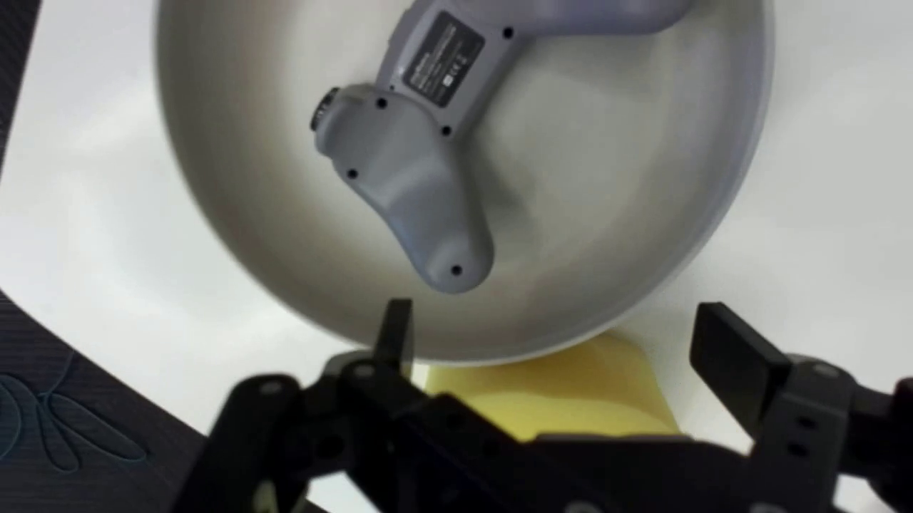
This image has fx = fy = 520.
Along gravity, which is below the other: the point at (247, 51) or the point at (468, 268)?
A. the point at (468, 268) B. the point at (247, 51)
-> B.
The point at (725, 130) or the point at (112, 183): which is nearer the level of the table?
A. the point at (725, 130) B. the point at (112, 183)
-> B.
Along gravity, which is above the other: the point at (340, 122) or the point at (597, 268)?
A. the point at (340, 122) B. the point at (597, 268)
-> A.
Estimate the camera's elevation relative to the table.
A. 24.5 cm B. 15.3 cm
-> A.
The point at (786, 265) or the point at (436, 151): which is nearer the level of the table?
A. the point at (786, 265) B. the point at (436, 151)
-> A.
